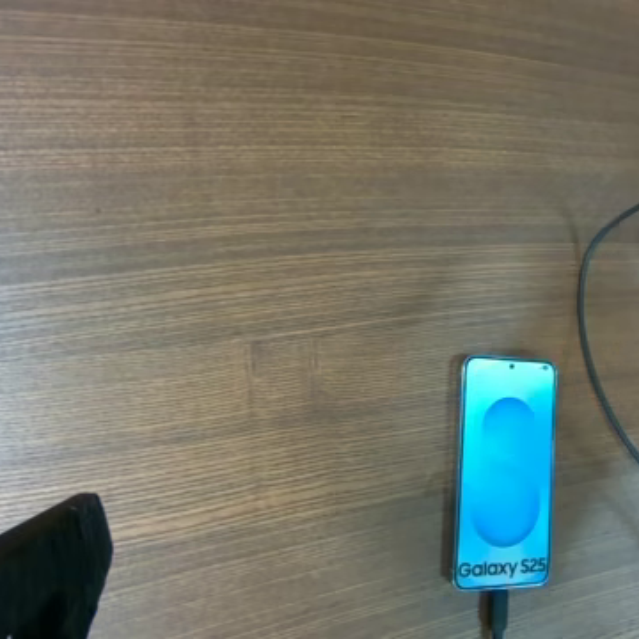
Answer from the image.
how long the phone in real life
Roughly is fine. 143 millimeters.
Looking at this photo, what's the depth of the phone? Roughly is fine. 366 millimeters.
